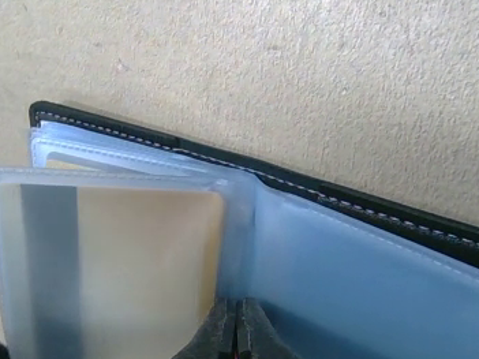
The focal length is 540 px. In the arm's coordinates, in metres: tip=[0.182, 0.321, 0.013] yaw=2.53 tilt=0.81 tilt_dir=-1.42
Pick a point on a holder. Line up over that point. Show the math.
Holder: pixel (382, 307)
Where the gripper would land: (248, 302)
Error right in the image: about 0.043 m
Error up in the image: about 0.014 m
Image right, in the arm's axes = (cos(yaw), sin(yaw)) = (cos(2.53), sin(2.53)) = (-0.819, 0.574)
Image up, in the arm's axes = (-sin(yaw), cos(yaw)) = (-0.574, -0.819)
Move = error right * image right + error up * image up = 0.043 * (-0.819, 0.574) + 0.014 * (-0.574, -0.819) = (-0.043, 0.013) m
New position = tip + move = (0.182, 0.321) + (-0.043, 0.013) = (0.139, 0.334) m
Distance to move = sqrt((-0.043)^2 + 0.013^2) = 0.045 m
Lined up before the move (within 0.02 m)? 0.045 >= 0.02, so no
